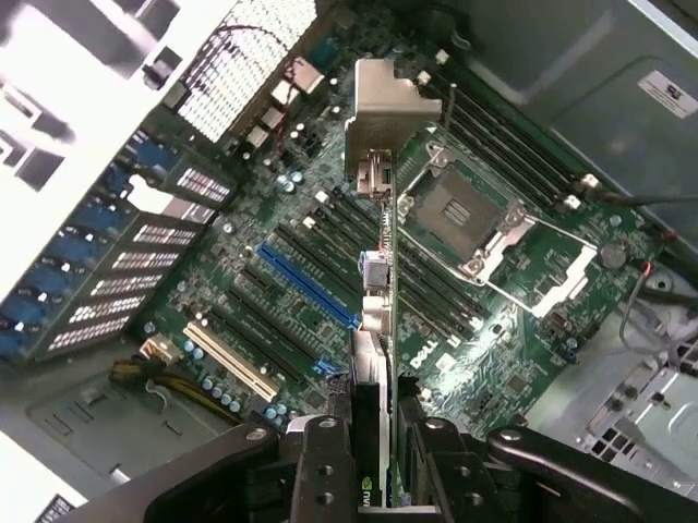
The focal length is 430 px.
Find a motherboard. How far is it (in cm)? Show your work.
Pixel: (515, 264)
Edge pixels: (232, 150), (543, 391)
Apparent span = sqrt((543 - 232)^2 + (391 - 150)^2) = 393 px
Physical span ≈ 30.3 cm
Distance from the camera = focal length * physical span / apparent span = 430 * 30.3 / 393 = 33.2 cm
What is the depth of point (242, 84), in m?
0.269
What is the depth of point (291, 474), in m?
0.097
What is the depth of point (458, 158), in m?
0.330
